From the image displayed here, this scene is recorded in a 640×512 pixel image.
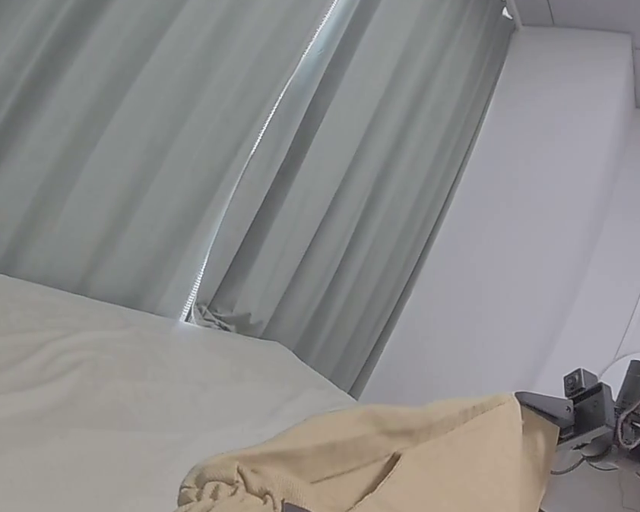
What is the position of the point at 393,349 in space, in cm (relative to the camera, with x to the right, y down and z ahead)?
(44.5, 54.7, 231.6)

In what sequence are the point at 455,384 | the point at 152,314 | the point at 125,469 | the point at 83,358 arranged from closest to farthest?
the point at 125,469, the point at 83,358, the point at 152,314, the point at 455,384

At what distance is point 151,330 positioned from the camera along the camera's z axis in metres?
1.074

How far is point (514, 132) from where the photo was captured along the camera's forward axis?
2.331 meters

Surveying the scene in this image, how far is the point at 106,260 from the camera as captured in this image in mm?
1114

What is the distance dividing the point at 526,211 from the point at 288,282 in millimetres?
1460

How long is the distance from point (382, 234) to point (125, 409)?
1623mm

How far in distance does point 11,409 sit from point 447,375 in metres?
2.125

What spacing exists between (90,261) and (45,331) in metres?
0.433

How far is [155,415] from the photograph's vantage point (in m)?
0.612

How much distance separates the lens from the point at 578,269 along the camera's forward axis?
6.669 ft

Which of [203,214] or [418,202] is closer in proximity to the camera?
[203,214]

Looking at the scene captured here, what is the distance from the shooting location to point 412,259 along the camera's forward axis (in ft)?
7.542

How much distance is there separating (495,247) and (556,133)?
2.640ft

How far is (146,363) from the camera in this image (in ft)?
2.687

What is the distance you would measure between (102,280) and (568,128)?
2.556 metres

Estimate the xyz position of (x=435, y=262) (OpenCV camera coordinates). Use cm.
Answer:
(69.2, 3.1, 234.8)

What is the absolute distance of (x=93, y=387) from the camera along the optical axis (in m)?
0.592

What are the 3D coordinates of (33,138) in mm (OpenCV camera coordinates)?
(-738, -333, 862)

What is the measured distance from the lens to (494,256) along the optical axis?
2.206 m

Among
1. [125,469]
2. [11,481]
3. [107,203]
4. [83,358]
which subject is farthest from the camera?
[107,203]

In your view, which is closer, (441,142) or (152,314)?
(152,314)

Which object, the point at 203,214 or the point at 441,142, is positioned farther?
the point at 441,142
